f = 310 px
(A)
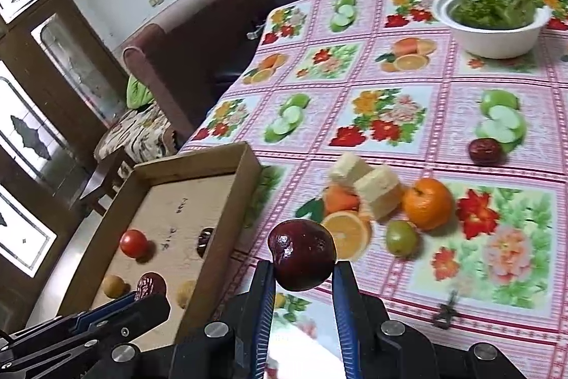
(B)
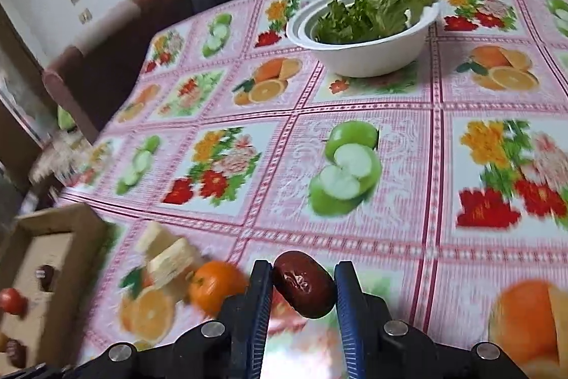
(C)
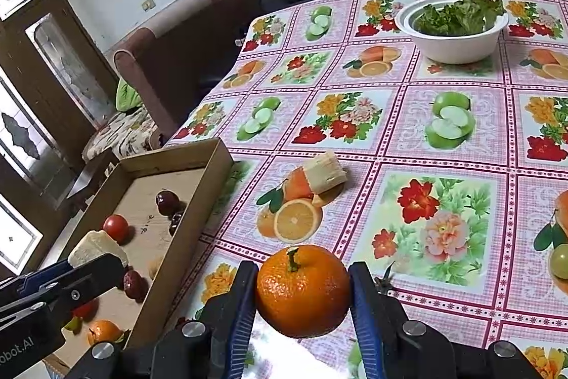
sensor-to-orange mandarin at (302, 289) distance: 9.8 centimetres.
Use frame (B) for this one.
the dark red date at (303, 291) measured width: 2.0 centimetres.
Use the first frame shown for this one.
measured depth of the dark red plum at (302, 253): 11.6 centimetres.
